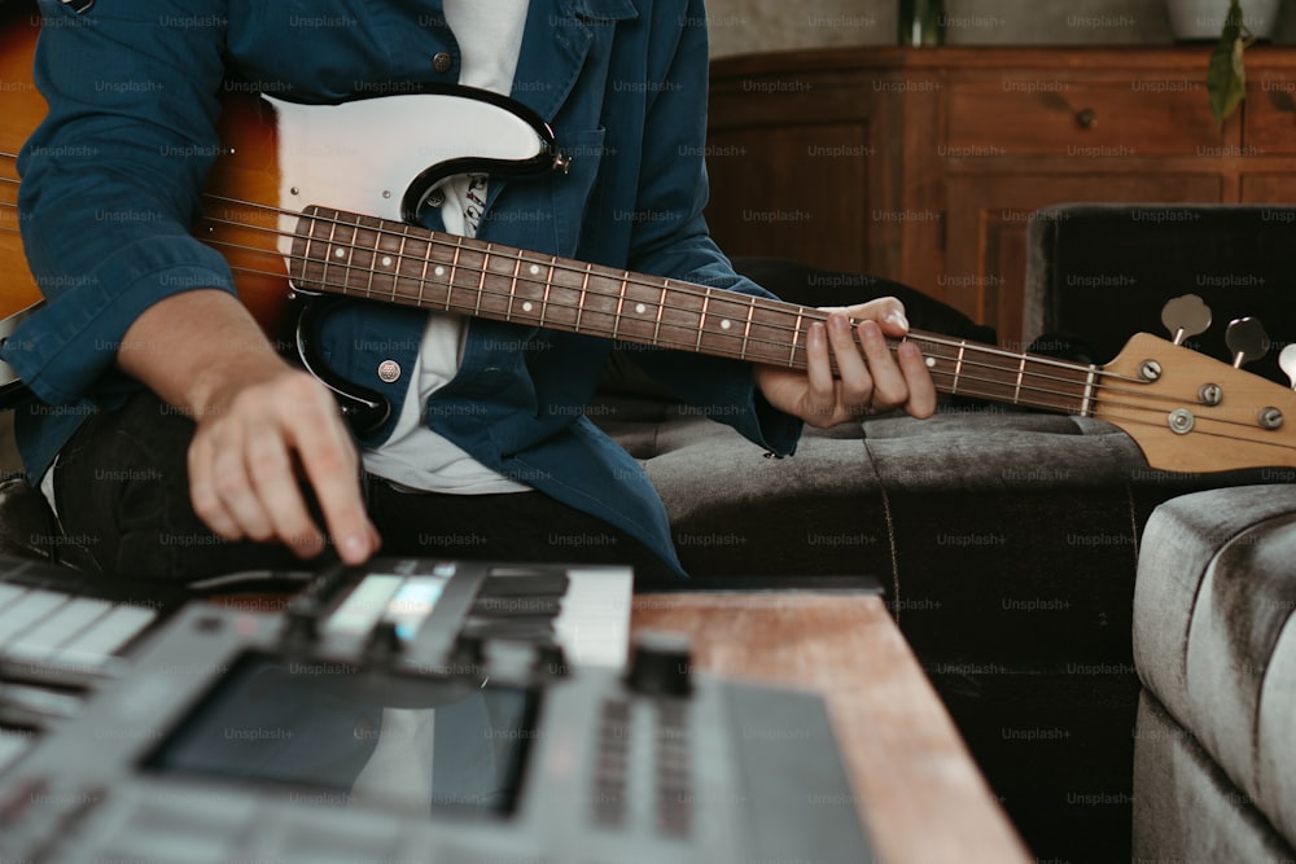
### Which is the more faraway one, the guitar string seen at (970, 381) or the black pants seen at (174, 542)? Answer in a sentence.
It's the guitar string.

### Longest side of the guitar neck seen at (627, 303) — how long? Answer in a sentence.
My estimate is 0.598 m.

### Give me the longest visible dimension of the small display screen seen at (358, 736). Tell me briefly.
close to 0.166 m

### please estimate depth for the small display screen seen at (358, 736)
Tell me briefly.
Roughly 0.866 m.

